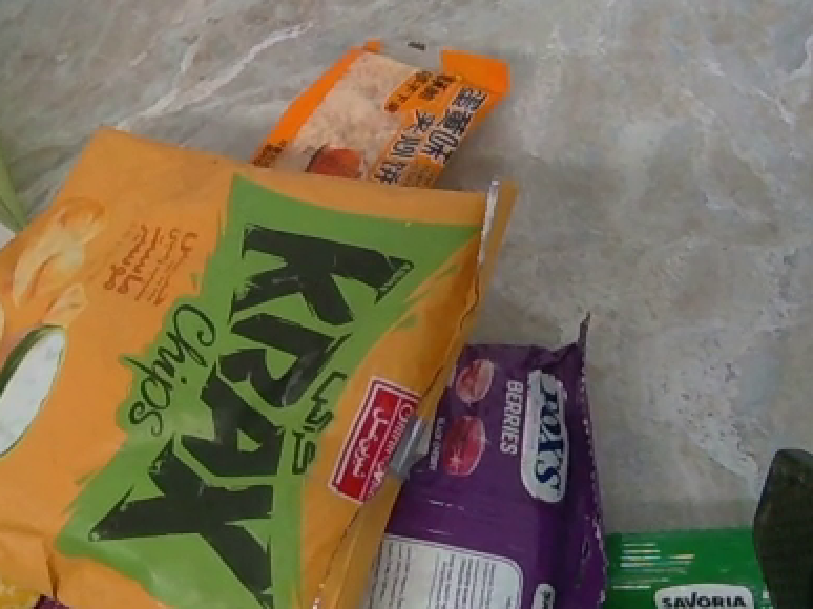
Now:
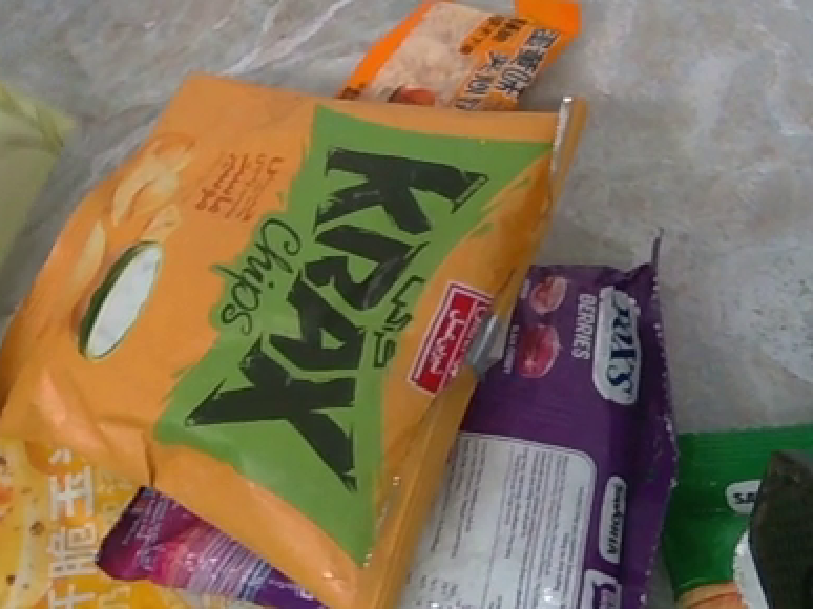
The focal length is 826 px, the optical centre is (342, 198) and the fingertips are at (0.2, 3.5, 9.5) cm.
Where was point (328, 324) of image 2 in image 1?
[245, 424]
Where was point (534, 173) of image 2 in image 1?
[461, 260]
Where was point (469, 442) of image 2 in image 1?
[394, 545]
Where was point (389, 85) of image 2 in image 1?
[312, 143]
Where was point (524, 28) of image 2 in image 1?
[451, 86]
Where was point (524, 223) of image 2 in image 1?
[450, 315]
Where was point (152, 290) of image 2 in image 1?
[54, 383]
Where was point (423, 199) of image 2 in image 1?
[345, 287]
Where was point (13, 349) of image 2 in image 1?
out of view
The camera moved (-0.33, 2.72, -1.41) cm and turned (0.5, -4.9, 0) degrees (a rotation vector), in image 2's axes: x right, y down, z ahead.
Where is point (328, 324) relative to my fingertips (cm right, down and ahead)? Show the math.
In image 1: (245, 424)
Lens distortion: small
Without the rotation = (245, 424) rotated by (-0.5, 4.9, 0) degrees = (316, 430)
Shift in y = 430 - 324 = 106 px
Pixels from centre = 430 - 198 = 232 px
Depth = (focal length * move down - pixels from centre * move ahead) / shift = (826 * 2.72 - 232 * (-1.41)) / 106 = (2246.72 - (-327.12)) / 106 = 2573.84 / 106 = 24.3 cm
Right of the camera = (x - centre x) * depth / focal length = (328 - 342) * 24.3 / 826 = -0.4 cm
Down from the camera = (y - centre y) * depth / focal length = (324 - 198) * 24.3 / 826 = 3.7 cm
Offset = (right, down, depth) - fingertips = (-0.4, 3.7, 24.3) - (0.2, 3.5, 9.5) = (-0.6, 0.2, 14.8) cm
Between the fingers? no
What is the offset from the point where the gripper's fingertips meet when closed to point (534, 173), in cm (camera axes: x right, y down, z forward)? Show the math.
In image 1: (461, 260)
Lens distortion: small
Without the rotation = (461, 260) rotated by (-0.5, 4.9, 0) degrees = (534, 268)
Shift in y = 268 - 173 = 95 px
Pixels from centre = 268 - 198 = 70 px
Depth = (focal length * move down - pixels from centre * move ahead) / shift = (826 * 2.72 - 70 * (-1.41)) / 95 = (2246.72 - (-98.7)) / 95 = 2345.42 / 95 = 24.7 cm
Right of the camera = (x - centre x) * depth / focal length = (534 - 342) * 24.7 / 826 = 5.7 cm
Down from the camera = (y - centre y) * depth / focal length = (173 - 198) * 24.7 / 826 = -0.7 cm
Offset = (right, down, depth) - fingertips = (5.7, -0.7, 24.7) - (0.2, 3.5, 9.5) = (5.5, -4.2, 15.2) cm
Between the fingers? no
